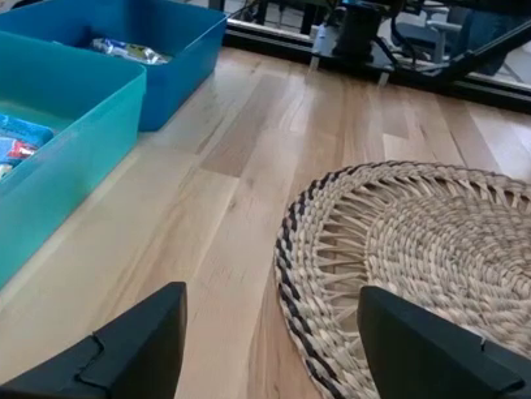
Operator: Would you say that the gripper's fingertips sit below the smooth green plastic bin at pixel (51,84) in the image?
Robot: yes
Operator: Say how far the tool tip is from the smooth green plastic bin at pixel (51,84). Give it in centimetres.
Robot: roughly 36.8 cm
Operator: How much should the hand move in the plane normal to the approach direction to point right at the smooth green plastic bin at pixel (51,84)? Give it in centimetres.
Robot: 18.9 cm left and 5.3 cm up
